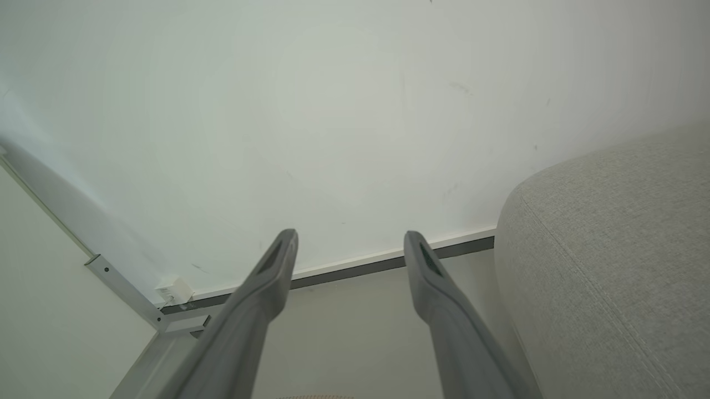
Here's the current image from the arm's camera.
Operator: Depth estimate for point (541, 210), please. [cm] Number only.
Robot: 32.4
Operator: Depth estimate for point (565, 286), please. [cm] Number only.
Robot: 25.8
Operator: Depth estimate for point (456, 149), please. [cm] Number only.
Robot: 59.8
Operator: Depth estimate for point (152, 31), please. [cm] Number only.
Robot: 52.4
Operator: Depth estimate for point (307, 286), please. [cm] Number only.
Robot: 88.9
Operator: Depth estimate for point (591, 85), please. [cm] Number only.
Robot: 49.8
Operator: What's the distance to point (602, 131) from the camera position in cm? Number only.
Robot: 54.1
